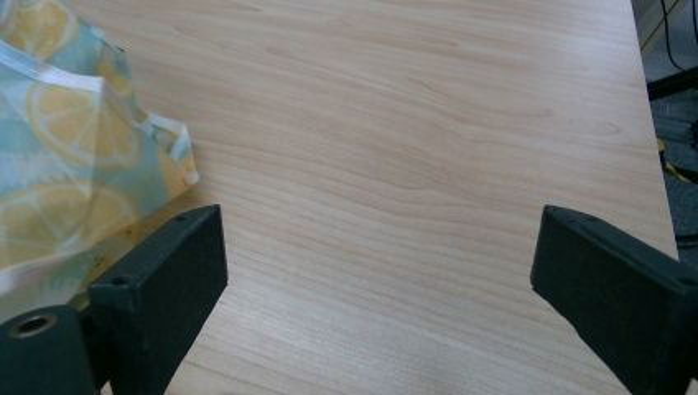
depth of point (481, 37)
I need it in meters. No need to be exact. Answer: Approx. 0.29 m.
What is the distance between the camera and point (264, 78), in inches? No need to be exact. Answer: Approx. 10 in.
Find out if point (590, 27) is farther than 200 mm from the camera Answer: Yep.
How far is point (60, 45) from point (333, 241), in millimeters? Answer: Approx. 146 mm.
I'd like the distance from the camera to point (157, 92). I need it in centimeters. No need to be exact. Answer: Approx. 25 cm.
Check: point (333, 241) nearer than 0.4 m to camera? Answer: Yep.
